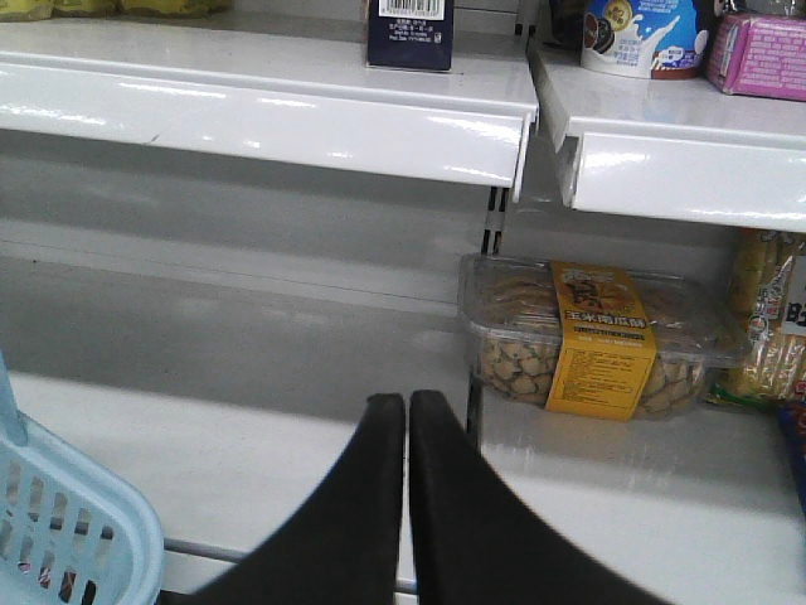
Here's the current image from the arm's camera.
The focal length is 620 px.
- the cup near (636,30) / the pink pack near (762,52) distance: 7 cm
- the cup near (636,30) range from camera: 34 cm
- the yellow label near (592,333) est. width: 7 cm
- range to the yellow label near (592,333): 50 cm
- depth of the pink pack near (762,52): 30 cm
